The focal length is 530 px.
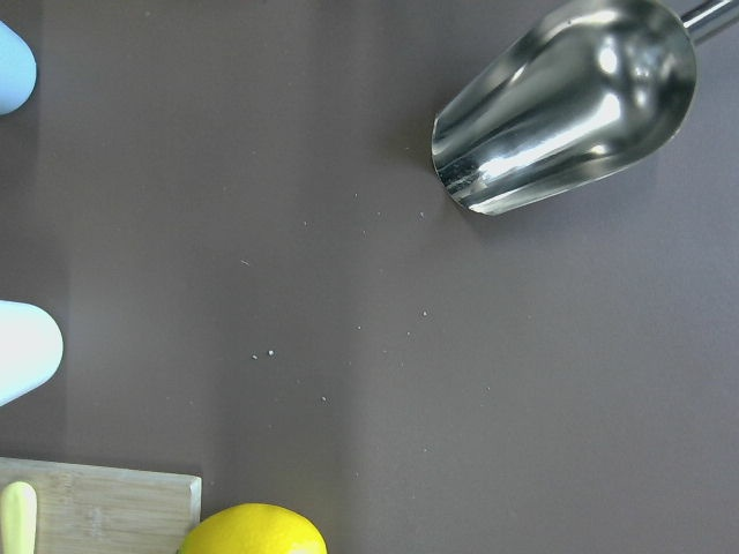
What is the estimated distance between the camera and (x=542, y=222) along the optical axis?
0.336 m

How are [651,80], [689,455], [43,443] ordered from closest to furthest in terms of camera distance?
1. [651,80]
2. [689,455]
3. [43,443]

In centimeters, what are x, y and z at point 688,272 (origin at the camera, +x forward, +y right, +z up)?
(33.0, 19.7, 0.1)

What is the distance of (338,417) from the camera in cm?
34.5

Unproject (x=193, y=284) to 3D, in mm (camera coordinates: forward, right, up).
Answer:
(351, -117, -6)

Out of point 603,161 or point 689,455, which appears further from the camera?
point 689,455

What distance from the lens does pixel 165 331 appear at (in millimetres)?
352

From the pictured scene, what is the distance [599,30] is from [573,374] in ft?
0.665

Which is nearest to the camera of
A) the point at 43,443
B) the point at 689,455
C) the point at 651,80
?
the point at 651,80

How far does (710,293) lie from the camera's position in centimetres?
32.9

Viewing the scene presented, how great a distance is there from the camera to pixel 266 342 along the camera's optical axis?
0.348 metres

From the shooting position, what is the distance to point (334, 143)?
13.53 inches

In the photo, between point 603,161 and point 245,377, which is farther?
point 245,377

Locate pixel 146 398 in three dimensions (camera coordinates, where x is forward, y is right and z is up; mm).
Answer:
(354, -149, -82)

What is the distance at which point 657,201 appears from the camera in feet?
1.086

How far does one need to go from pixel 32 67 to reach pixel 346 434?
1.039 feet

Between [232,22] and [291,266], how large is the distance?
0.163m

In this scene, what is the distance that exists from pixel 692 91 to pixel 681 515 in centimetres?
25.4

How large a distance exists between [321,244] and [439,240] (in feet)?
0.248

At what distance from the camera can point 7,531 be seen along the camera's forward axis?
0.342 meters

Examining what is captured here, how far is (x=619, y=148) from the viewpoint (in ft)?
1.005

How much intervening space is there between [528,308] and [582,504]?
0.128m

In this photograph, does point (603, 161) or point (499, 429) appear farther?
point (499, 429)
